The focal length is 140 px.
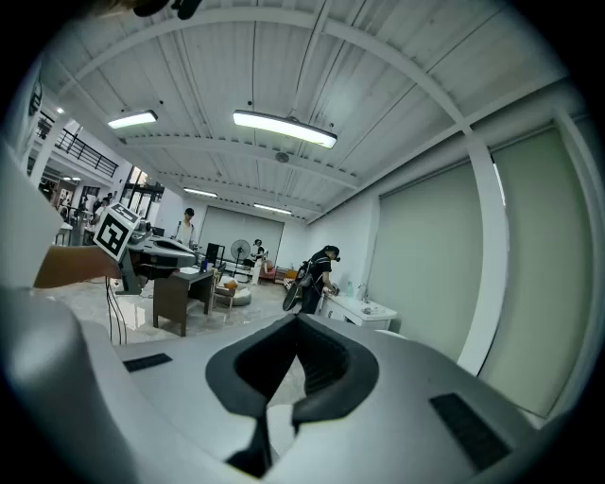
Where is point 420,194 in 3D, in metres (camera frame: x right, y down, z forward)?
(1.561, -0.641, 1.504)

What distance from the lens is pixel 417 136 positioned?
1.16 metres

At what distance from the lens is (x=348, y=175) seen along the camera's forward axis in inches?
94.03

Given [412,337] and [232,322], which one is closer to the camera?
[412,337]

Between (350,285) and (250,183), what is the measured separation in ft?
11.12

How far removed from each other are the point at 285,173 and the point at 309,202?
1.47 meters

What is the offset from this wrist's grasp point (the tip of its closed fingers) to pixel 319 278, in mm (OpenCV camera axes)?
(253, 445, 1851)

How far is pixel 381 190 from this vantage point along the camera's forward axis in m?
2.13

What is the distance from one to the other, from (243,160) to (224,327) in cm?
295.6

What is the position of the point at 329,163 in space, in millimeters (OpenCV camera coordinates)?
(473, -1354, 2207)

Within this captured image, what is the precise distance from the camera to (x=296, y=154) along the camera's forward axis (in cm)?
214.8

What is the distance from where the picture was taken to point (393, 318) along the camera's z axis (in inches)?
53.58

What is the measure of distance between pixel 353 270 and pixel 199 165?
4.07 metres

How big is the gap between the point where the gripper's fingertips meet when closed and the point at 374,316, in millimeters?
1566

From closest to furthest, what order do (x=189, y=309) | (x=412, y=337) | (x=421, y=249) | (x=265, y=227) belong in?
(x=412, y=337) < (x=421, y=249) < (x=189, y=309) < (x=265, y=227)

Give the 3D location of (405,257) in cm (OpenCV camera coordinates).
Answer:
(133.4, 18.9, 159.9)

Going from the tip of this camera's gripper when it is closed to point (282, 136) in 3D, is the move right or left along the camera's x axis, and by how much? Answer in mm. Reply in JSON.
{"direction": "left", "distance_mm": 273}

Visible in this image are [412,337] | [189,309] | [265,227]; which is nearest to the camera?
[412,337]

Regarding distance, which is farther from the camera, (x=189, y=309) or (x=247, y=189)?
(x=247, y=189)

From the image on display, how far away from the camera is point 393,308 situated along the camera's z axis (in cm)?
155.3

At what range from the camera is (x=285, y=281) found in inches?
185.68

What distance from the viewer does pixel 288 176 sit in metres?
2.91

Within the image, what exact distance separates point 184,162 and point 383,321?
15.689 ft

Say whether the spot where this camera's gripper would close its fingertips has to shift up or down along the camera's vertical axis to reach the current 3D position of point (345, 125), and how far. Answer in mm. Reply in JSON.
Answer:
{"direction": "up", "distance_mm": 1476}

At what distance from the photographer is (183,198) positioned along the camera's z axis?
4267 mm

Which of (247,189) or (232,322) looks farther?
(247,189)

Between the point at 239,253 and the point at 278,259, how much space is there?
1.36 metres
